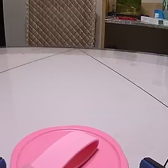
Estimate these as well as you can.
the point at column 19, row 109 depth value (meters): 0.27
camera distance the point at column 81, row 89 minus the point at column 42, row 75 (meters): -0.05
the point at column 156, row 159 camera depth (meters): 0.19
